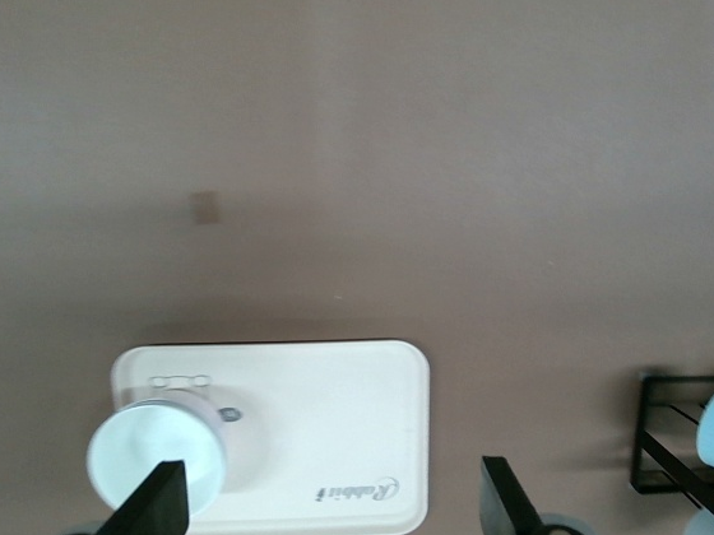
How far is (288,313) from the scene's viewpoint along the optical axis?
1.571 ft

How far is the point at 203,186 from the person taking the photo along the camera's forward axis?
0.455 metres

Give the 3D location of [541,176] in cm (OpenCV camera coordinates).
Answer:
(17.2, -8.5, 45.8)

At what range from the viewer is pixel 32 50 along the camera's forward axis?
0.430 meters

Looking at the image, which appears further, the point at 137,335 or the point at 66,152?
the point at 137,335

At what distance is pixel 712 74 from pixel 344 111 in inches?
13.21

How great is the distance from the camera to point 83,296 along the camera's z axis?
18.56 inches

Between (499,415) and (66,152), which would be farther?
(499,415)

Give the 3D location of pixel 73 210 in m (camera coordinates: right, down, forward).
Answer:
(-0.260, -0.052, 0.456)

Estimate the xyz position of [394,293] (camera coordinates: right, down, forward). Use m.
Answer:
(0.036, 0.025, 0.476)

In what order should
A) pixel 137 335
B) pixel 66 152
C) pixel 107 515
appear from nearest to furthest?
pixel 66 152 → pixel 137 335 → pixel 107 515

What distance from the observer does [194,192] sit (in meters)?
0.455

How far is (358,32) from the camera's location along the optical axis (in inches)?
17.02

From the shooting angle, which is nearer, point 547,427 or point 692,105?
point 692,105

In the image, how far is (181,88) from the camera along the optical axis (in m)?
0.438

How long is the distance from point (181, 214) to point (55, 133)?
12.8 cm

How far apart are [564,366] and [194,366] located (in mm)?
370

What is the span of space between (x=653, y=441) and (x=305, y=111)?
46.6 centimetres

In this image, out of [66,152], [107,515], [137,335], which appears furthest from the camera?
[107,515]

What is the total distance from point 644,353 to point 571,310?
93 mm

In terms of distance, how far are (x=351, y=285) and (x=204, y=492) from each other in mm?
240

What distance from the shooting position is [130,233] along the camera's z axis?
461mm

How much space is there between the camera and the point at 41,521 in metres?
0.515
